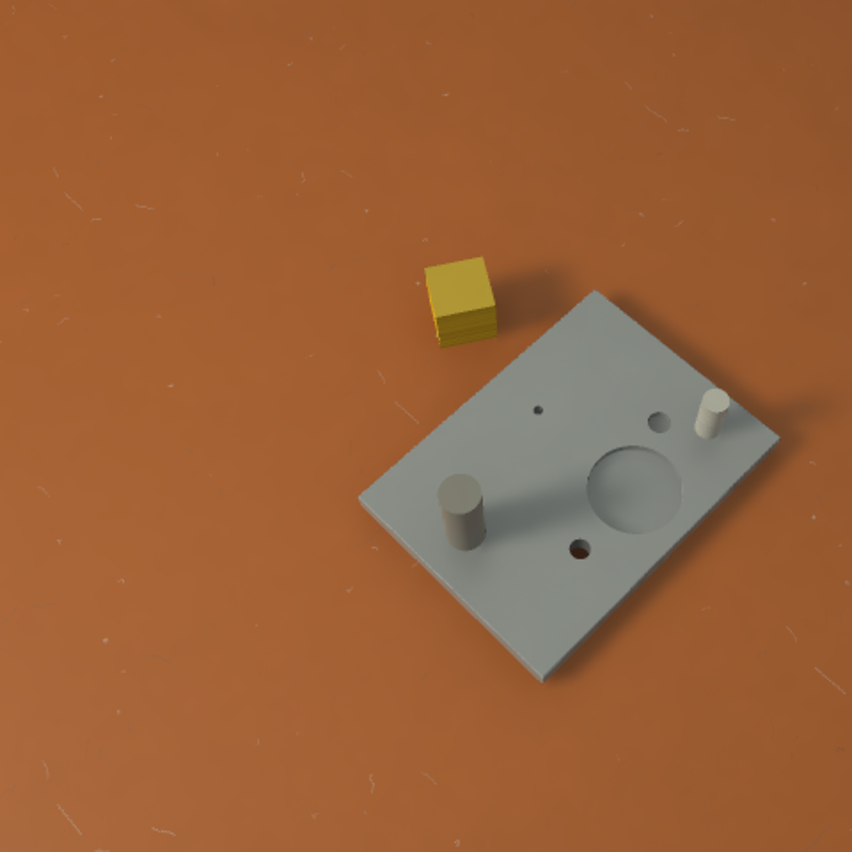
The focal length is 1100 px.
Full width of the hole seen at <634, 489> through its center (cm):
4.3 cm
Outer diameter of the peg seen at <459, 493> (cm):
1.8 cm
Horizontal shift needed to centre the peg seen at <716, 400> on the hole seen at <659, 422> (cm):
2.2 cm
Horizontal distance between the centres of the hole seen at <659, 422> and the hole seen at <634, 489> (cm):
3.6 cm
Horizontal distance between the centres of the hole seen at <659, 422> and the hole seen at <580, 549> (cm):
7.3 cm
